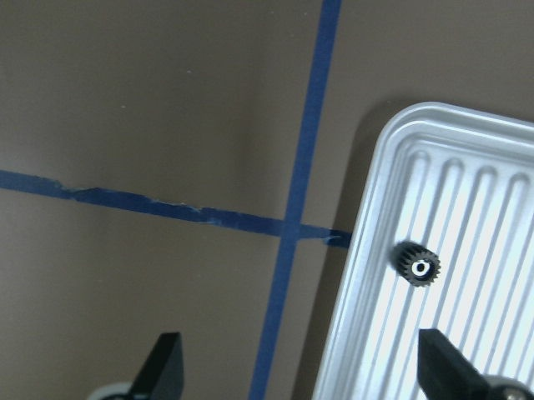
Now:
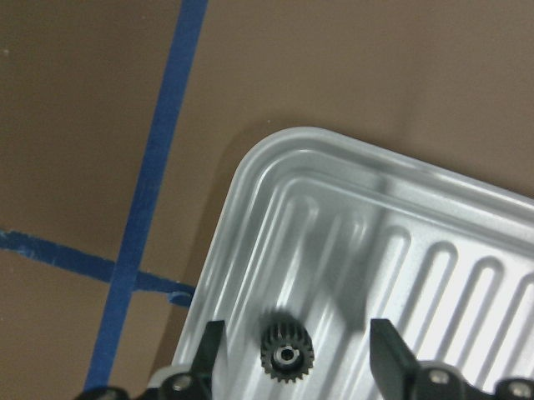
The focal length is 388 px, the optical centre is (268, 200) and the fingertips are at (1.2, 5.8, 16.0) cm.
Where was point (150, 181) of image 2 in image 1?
[305, 156]
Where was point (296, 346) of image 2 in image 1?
[428, 260]
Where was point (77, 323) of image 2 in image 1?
[257, 270]
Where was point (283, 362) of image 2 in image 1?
[419, 273]
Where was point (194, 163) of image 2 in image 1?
[337, 139]
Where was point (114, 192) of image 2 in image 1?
[278, 168]
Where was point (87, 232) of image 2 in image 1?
[260, 200]
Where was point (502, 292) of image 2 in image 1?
out of view
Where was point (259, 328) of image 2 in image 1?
[395, 254]
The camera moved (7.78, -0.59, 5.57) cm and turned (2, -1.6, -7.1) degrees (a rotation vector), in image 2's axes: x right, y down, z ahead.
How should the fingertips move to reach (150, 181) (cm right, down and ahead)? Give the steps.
Match in image 1: (305, 156)
Lens distortion: small
With the camera's turn undone = (305, 156) rotated by (-2, 1.6, 7.1) degrees = (320, 175)
Shift in x = 320 - 150 = 170 px
Pixels from centre = 320 - 268 = 52 px
Depth = (focal length · move right - pixels from centre · move ahead) / shift = (388 · 7.78 - 52 · 5.57) / 170 = (3018.64 - 289.64) / 170 = 2729 / 170 = 16.1 cm
Right of the camera = (x - centre x) · depth / focal length = (150 - 268) · 16.1 / 388 = -4.9 cm
Down from the camera = (y - centre y) · depth / focal length = (181 - 200) · 16.1 / 388 = -0.8 cm
From the fingertips = (right, down, depth) - fingertips = (-4.9, -0.8, 16.1) - (1.2, 5.8, 16.0) = (-6.1, -6.6, 0.1) cm
If I closed now, would that point be between the fingertips? no
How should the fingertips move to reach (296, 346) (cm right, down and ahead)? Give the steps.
Match in image 1: (428, 260)
Lens distortion: small
With the camera's turn undone = (428, 260) rotated by (-2, 1.6, 7.1) degrees = (432, 295)
Shift in x = 432 - 296 = 136 px
Pixels from centre = 432 - 268 = 164 px
Depth = (focal length · move right - pixels from centre · move ahead) / shift = (388 · 7.78 - 164 · 5.57) / 136 = (3018.64 - 913.48) / 136 = 2105.16 / 136 = 15.5 cm
Right of the camera = (x - centre x) · depth / focal length = (296 - 268) · 15.5 / 388 = 1.1 cm
Down from the camera = (y - centre y) · depth / focal length = (346 - 200) · 15.5 / 388 = 5.8 cm
From the fingertips = (right, down, depth) - fingertips = (1.1, 5.8, 15.5) - (1.2, 5.8, 16.0) = (-0.1, 0.0, -0.5) cm
If I closed now, would that point be between the fingertips? yes
